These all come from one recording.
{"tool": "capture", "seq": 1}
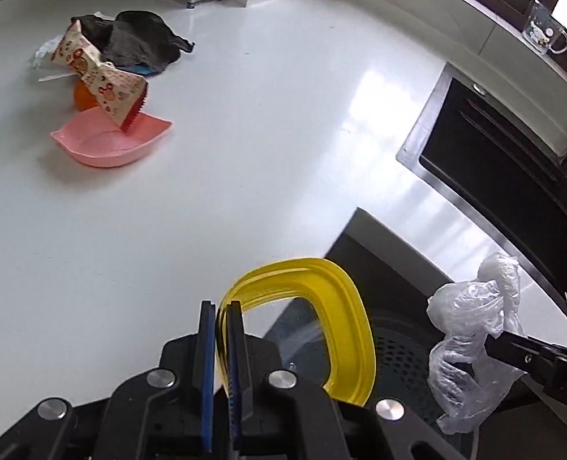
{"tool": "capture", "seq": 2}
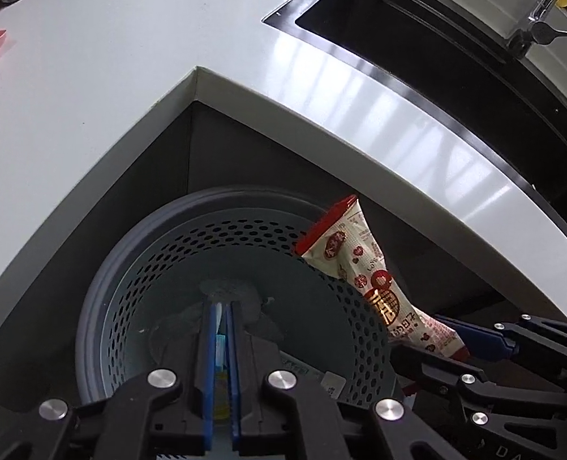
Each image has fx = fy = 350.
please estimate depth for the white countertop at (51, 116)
18.2 cm
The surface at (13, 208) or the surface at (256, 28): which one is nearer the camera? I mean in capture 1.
the surface at (13, 208)
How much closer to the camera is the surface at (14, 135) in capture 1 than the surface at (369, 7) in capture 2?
29.4 cm
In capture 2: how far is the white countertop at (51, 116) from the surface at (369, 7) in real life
57.9 cm
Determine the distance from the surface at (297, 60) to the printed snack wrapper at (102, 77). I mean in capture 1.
27.0 cm
